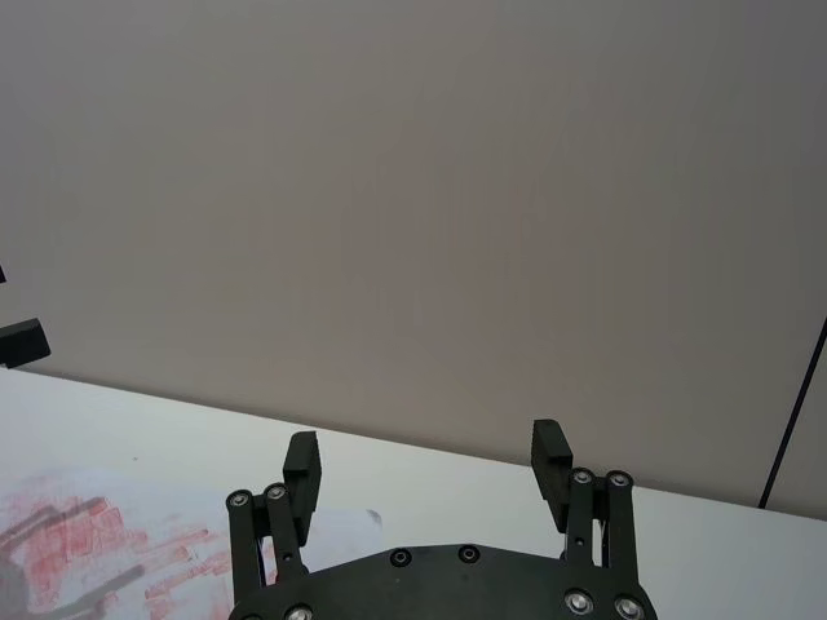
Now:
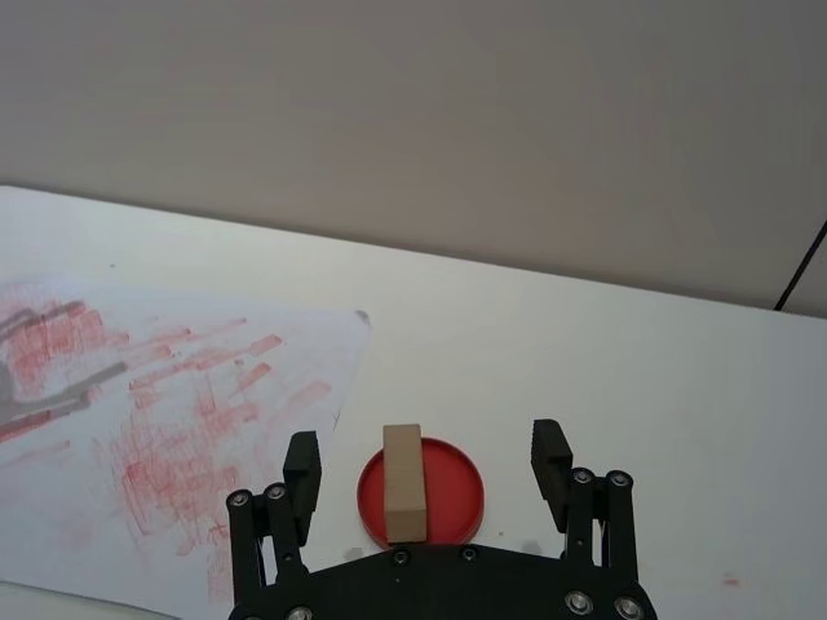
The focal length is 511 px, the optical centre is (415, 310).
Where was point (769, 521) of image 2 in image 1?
out of view
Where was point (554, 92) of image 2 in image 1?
[543, 318]
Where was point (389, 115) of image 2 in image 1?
[401, 329]
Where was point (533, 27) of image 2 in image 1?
[522, 271]
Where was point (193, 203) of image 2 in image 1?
[214, 394]
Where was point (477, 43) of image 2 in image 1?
[477, 279]
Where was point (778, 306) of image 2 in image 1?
[762, 504]
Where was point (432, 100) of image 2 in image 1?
[439, 319]
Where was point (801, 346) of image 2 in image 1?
[791, 548]
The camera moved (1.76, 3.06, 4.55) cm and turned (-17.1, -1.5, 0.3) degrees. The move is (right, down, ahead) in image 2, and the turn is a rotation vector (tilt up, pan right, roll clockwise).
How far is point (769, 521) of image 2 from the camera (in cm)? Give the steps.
Same point in image 1: out of view, so can't triangulate
Estimated depth ~ 26.1 cm
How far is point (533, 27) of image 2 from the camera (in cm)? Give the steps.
Same point in image 1: (522, 271)
Lens distortion: small
With the camera's turn undone = (522, 271) rotated by (17.1, 1.5, -0.3) degrees = (544, 108)
Shift in y = 108 - 27 = 81 px
Pixels from centre = 108 - 310 = -202 px
Depth = (focal length * move down - pixels from centre * move ahead) / shift = (511 * 3.06 - (-202) * 4.55) / 81 = (1563.66 - (-919.1)) / 81 = 2482.76 / 81 = 30.7 cm
